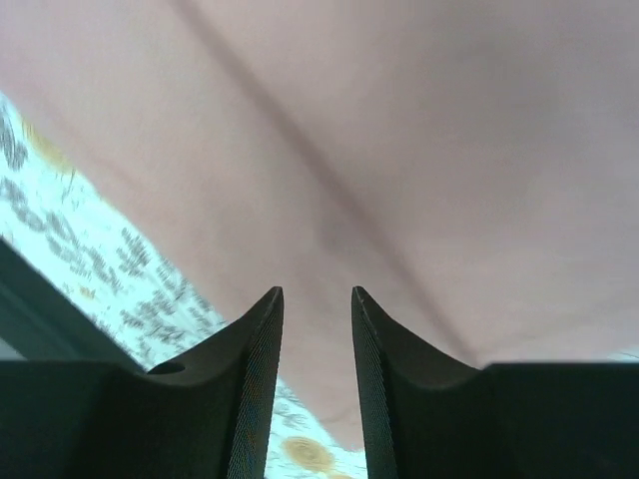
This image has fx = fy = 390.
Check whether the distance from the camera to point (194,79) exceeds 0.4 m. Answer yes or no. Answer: no
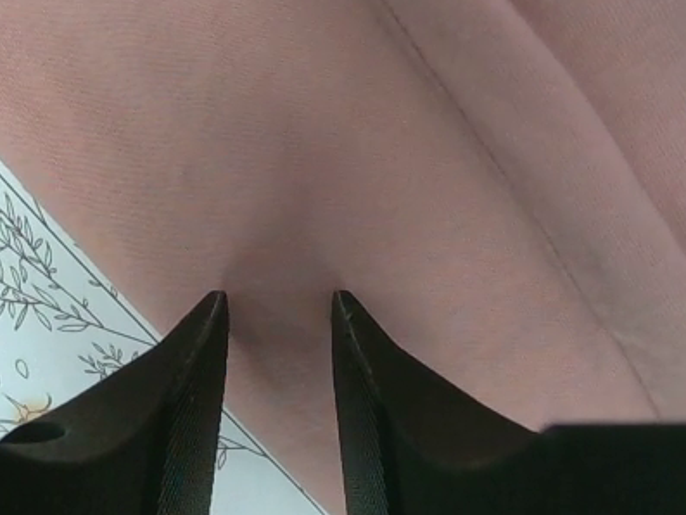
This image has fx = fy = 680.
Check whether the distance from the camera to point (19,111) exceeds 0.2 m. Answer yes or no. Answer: no
